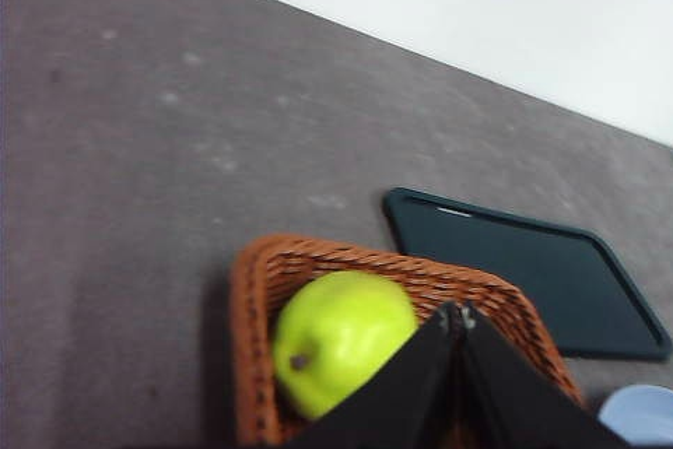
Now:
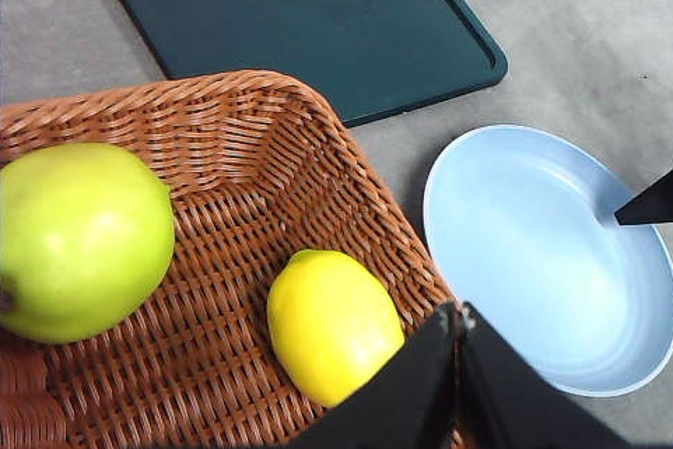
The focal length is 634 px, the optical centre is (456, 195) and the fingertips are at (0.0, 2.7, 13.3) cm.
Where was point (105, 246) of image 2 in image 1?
[376, 345]
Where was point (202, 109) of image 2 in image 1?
[443, 289]
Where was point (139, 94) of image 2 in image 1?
[410, 262]
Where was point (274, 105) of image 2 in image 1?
[495, 303]
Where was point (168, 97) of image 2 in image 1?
[427, 271]
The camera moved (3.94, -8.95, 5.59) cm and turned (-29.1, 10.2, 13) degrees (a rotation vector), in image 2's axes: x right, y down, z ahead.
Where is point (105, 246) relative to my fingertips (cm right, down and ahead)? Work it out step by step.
Same point in image 1: (376, 345)
Lens distortion: small
Corrected for the turn = (376, 345) rotated by (29.1, -10.2, -13) degrees = (255, 46)
Parallax in y = 46 - 246 = -200 px
Pixels from centre = 46 - 195 = -149 px
Depth = (focal length * move down - pixels from centre * move ahead) / parallax = (634 * (-8.95) - (-149) * 5.59) / (-200) = (-5674.3 - (-832.91)) / (-200) = -4841.39 / (-200) = 24.2 cm
Right of the camera = (x - centre x) * depth / focal length = (105 - 456) * 24.2 / 634 = -13.4 cm
Down from the camera = (y - centre y) * depth / focal length = (246 - 195) * 24.2 / 634 = 1.9 cm
Offset = (right, down, depth) - fingertips = (-13.4, 1.9, 24.2) - (0.0, 2.7, 13.3) = (-13.4, -0.8, 10.9) cm
Is that point where the fingertips would close? no
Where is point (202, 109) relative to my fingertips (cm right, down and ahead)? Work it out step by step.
Same point in image 1: (443, 289)
Lens distortion: small
Corrected for the turn = (443, 289) rotated by (29.1, -10.2, -13) degrees = (307, -29)
Parallax in y = -29 - 109 = -138 px
Pixels from centre = -29 - 195 = -224 px
Depth = (focal length * move down - pixels from centre * move ahead) / parallax = (634 * (-8.95) - (-224) * 5.59) / (-138) = (-5674.3 - (-1252.16)) / (-138) = -4422.14 / (-138) = 32.0 cm
Right of the camera = (x - centre x) * depth / focal length = (202 - 456) * 32.0 / 634 = -12.8 cm
Down from the camera = (y - centre y) * depth / focal length = (109 - 195) * 32.0 / 634 = -4.3 cm
Offset = (right, down, depth) - fingertips = (-12.8, -4.3, 32.0) - (0.0, 2.7, 13.3) = (-12.8, -7.0, 18.7) cm
Is that point where the fingertips would close? no
